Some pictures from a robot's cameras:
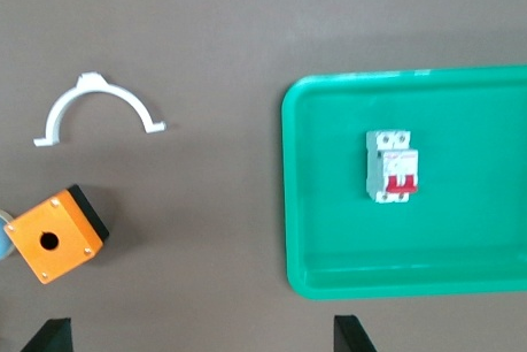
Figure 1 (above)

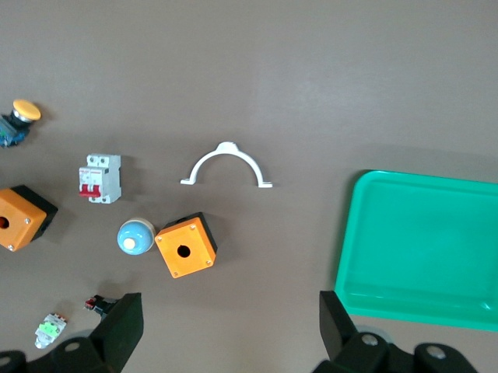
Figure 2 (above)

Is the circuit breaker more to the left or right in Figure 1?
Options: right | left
right
